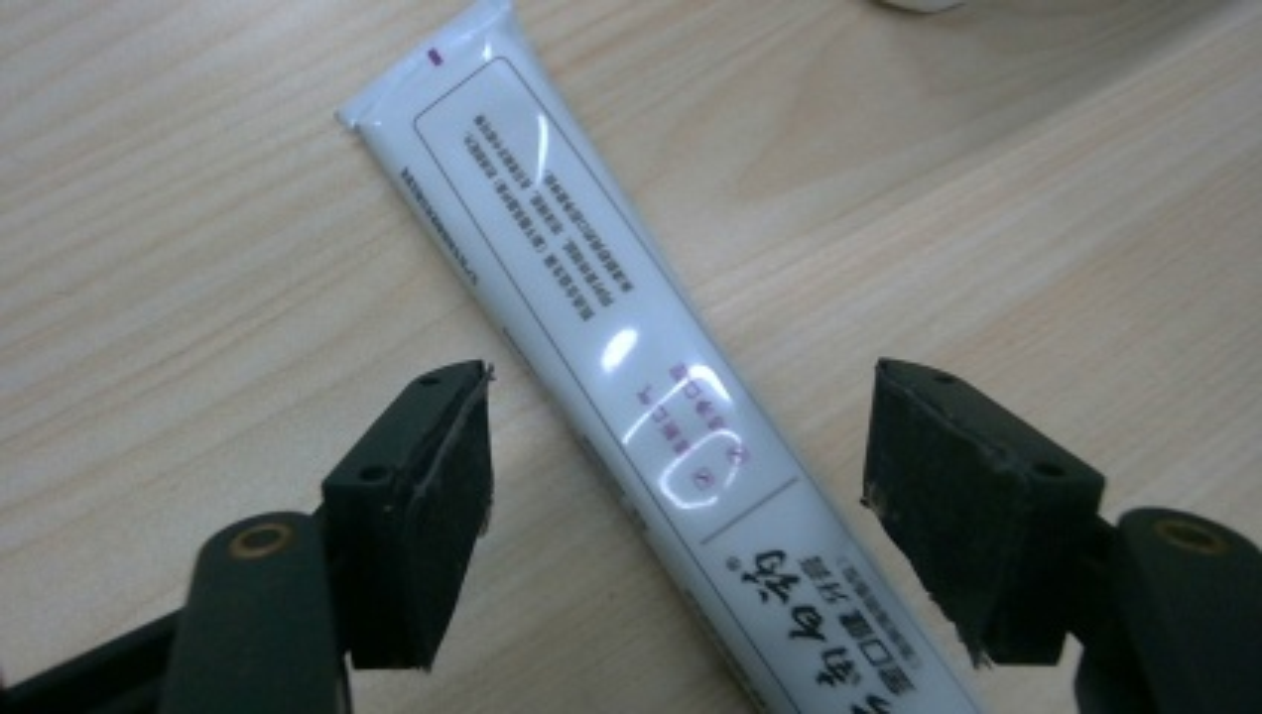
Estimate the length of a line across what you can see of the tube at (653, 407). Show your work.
Actual size ≈ 3.0 cm
Endpoints: (586, 452), (725, 360)
Apparent size = √((725 − 586)² + (452 − 360)²) = 167 px
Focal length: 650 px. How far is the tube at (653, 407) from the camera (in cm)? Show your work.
Distance = focal length × actual size ÷ apparent size = 650 × 3.0 ÷ 167 = 11.7 cm
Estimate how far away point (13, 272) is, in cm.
13.8
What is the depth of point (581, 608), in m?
0.122
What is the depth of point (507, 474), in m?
0.129
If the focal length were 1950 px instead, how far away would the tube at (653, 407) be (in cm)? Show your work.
Distance = focal length × actual size ÷ apparent size = 1950 × 3.0 ÷ 167 = 35.0 cm
